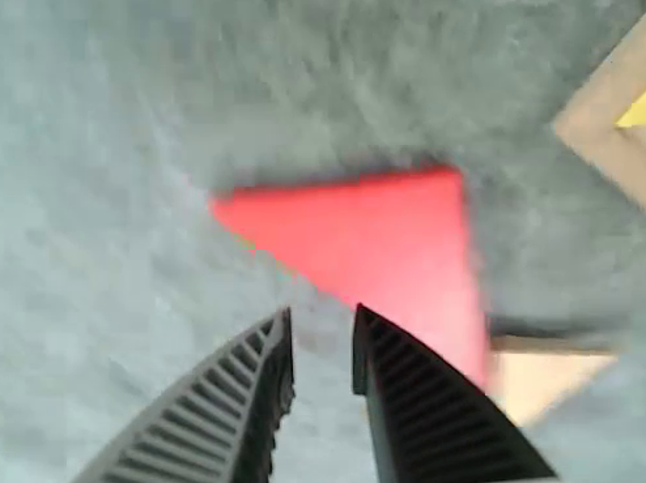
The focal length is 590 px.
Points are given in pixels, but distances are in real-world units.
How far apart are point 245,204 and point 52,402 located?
10.9 centimetres

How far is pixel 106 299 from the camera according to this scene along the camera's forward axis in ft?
0.64

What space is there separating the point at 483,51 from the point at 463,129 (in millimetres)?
20

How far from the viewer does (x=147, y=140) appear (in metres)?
0.17

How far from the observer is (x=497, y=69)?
0.15 m

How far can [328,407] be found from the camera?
0.645 ft

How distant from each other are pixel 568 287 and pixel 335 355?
2.92 inches

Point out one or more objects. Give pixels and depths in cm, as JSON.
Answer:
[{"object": "wooden tray", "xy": [621, 165], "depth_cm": 14.6}, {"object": "grey mat", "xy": [100, 132], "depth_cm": 17.3}, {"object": "red triangle", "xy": [379, 251], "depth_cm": 17.0}]

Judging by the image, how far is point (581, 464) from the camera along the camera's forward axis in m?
0.19

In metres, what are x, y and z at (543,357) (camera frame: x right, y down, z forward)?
(0.065, 0.034, 0.171)

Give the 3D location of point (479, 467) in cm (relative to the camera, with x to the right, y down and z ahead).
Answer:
(2.2, 3.3, 8.3)

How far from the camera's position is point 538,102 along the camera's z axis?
0.15m

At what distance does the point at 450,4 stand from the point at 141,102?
3.41 inches

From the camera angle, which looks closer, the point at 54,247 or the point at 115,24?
the point at 115,24

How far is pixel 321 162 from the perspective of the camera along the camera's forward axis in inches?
6.53

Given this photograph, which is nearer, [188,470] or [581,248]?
[188,470]

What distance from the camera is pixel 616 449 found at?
0.607 feet

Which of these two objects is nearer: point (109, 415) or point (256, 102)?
point (256, 102)
